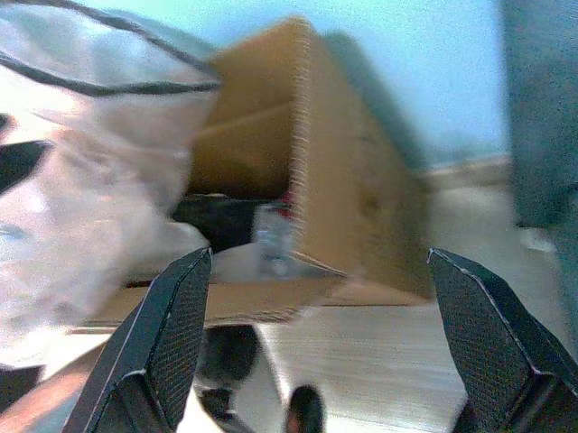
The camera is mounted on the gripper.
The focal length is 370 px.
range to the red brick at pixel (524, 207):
red brick not found
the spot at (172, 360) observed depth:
78 millimetres
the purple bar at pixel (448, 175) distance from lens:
no purple bar visible
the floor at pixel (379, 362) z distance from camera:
630 millimetres
